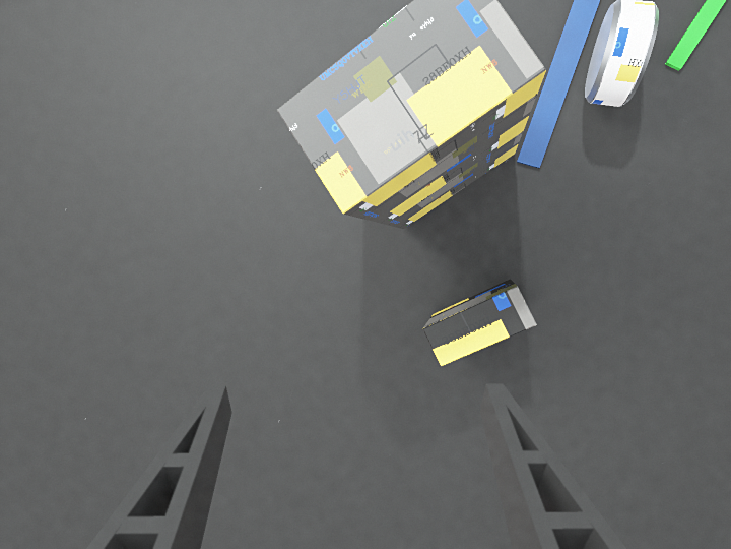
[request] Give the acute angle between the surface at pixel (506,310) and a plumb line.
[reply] 90 degrees
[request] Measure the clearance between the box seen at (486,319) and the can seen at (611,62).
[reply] 17.9cm
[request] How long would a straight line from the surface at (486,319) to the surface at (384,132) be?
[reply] 20.3cm
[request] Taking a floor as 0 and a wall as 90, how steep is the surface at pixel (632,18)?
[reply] 18 degrees
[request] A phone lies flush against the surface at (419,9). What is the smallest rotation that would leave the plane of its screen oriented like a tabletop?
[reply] 0 degrees
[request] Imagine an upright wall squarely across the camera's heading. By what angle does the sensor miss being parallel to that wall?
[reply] 76 degrees
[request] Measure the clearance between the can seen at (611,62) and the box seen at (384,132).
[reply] 7.3cm
